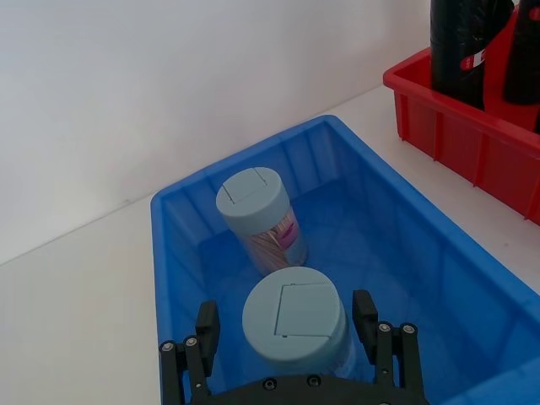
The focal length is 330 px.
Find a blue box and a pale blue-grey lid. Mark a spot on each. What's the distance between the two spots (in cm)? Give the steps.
Blue box: pixel (377, 238), depth ≈ 26.6 cm
Pale blue-grey lid: pixel (251, 200), depth ≈ 20.5 cm
Difference in the image plane ≈ 10.2 cm
Depth difference = 26.6 − 20.5 = 6.1 cm
Total distance = √(difference in the image plane² + depth difference²) = √(10.2² + 6.1²) = 11.9 cm
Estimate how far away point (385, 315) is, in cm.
22.4
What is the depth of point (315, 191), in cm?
32.7
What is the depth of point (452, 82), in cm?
26.2
